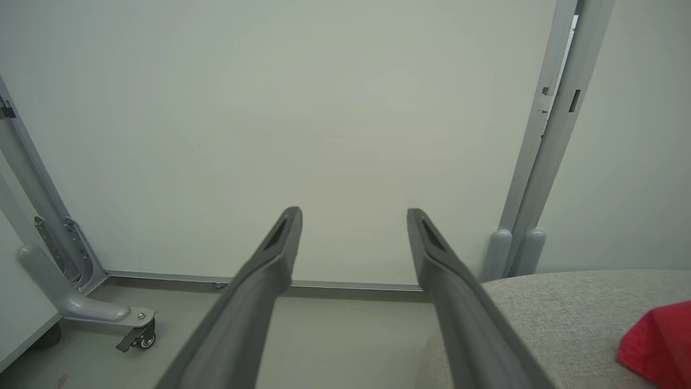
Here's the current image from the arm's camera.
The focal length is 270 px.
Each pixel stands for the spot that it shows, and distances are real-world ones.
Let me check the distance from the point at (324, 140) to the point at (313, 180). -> 80 mm
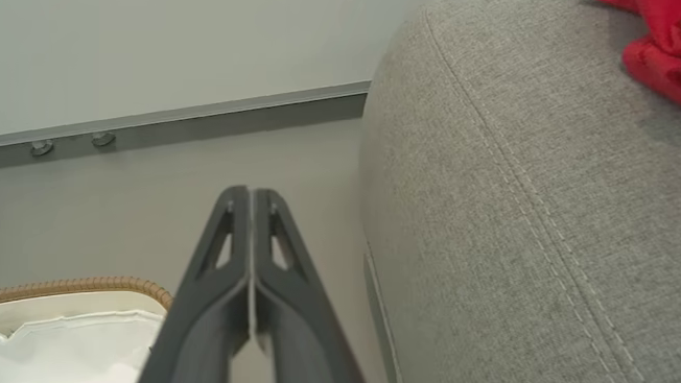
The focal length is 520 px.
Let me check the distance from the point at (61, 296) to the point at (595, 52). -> 434 mm
